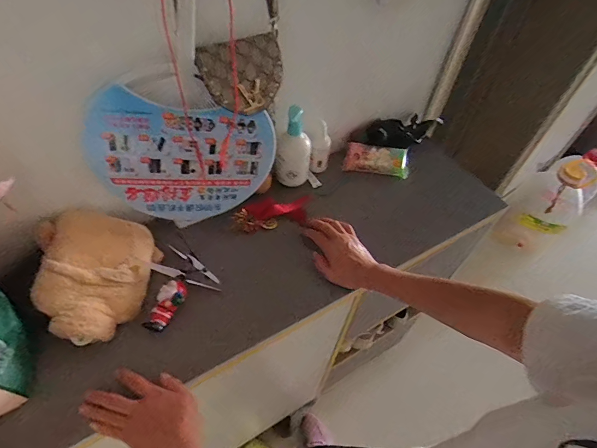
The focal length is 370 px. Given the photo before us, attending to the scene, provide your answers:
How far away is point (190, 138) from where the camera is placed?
1.807ft

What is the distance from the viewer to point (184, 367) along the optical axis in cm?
77.8

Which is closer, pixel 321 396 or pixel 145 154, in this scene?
pixel 145 154

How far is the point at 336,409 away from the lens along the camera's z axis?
52.44 inches

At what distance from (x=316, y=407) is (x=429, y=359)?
17.98 inches

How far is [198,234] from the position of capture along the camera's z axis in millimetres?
741

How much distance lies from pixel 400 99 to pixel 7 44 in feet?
3.475

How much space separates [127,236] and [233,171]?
203 millimetres

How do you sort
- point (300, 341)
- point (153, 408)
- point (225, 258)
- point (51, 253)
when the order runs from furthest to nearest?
1. point (300, 341)
2. point (225, 258)
3. point (51, 253)
4. point (153, 408)

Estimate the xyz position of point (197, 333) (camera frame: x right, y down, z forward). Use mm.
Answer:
(-212, 231, 783)

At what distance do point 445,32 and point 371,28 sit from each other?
28.9 cm

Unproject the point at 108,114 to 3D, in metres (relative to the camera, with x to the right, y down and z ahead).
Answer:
(-0.256, -0.148, 0.501)

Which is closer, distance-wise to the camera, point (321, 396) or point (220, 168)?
point (220, 168)

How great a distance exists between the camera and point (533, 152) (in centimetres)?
197.5

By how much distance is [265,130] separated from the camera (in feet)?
1.889

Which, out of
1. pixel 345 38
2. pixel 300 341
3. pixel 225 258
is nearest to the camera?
pixel 225 258

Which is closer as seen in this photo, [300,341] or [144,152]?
[144,152]

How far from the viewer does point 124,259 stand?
22.94 inches

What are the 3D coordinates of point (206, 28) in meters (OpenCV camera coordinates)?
(-0.113, -0.240, 0.455)

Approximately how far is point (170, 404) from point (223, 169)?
34.9cm

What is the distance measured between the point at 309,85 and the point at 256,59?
99.9 cm

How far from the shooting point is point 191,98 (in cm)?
51.3

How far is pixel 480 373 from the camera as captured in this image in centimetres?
110.3
